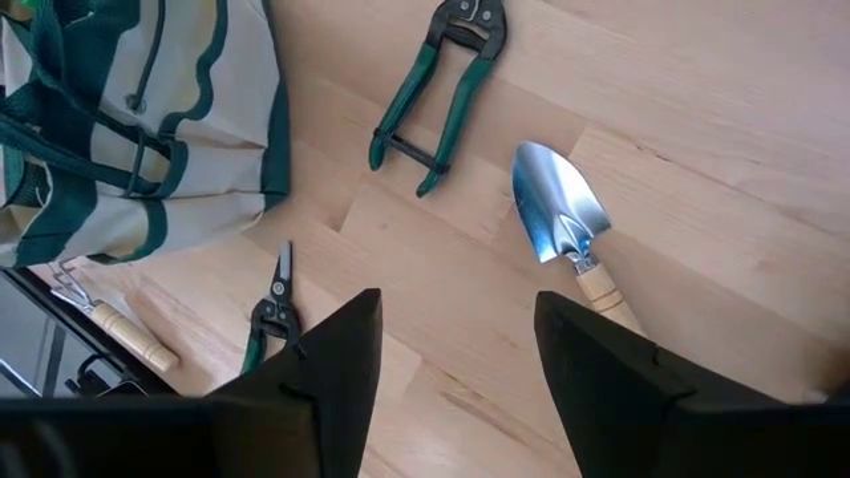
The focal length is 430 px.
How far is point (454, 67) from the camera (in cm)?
26.3
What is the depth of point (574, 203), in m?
0.25
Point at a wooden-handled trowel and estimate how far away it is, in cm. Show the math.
Position in the image: (562, 213)
Edges: (538, 258), (609, 228)
Size in the image = √((609 − 538)² + (258 − 228)²) = 77 px
True size ≈ 4.3 cm
Distance from the camera = focal length × true size / size in the image = 430 × 4.3 / 77 = 24.0 cm
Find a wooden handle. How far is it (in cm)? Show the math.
Position in the image: (108, 318)
Edges: (94, 308), (173, 367)
Size in the image = √((173 − 94)² + (367 − 308)²) = 99 px
True size ≈ 9.4 cm
Distance from the camera = focal length × true size / size in the image = 430 × 9.4 / 99 = 40.8 cm
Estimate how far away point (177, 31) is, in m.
0.20
